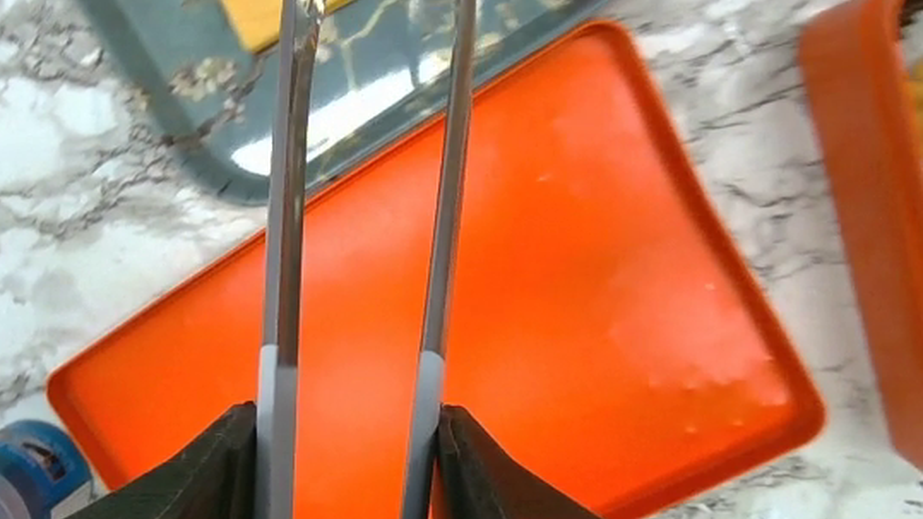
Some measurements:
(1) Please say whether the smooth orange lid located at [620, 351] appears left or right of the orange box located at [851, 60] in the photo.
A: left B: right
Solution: A
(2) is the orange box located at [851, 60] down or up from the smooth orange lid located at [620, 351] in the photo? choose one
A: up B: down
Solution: A
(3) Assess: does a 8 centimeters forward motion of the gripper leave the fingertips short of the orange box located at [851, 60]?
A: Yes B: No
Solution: A
